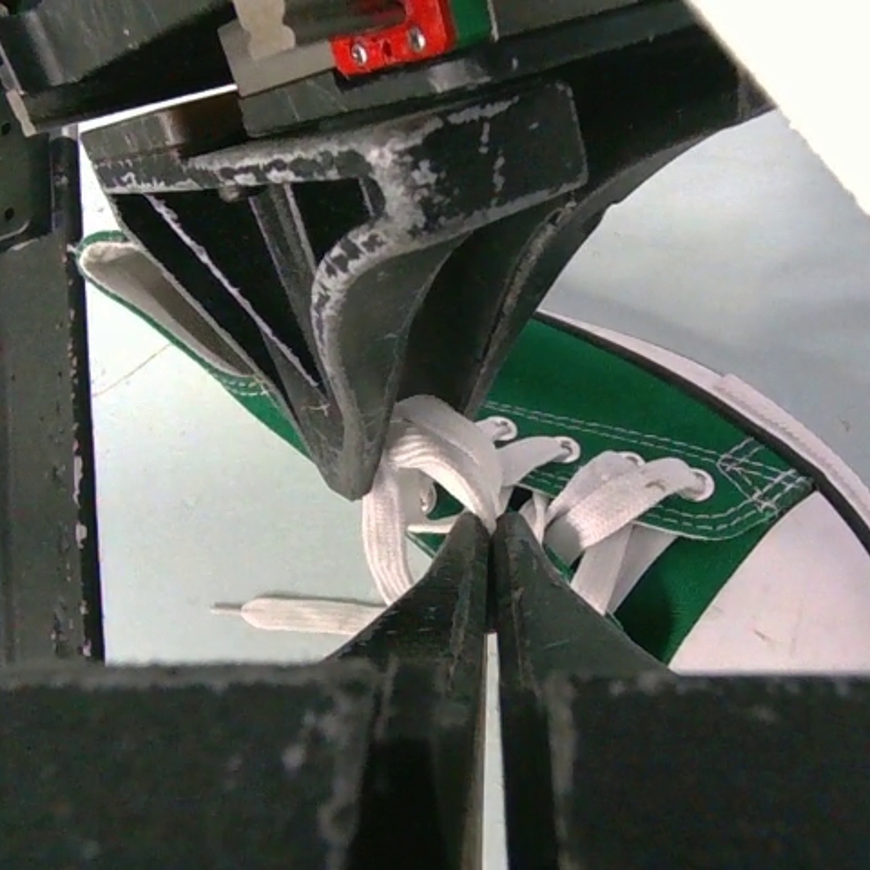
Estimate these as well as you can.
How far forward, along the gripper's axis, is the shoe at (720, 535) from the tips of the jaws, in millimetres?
18mm.
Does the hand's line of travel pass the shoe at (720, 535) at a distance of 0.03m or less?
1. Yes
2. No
2
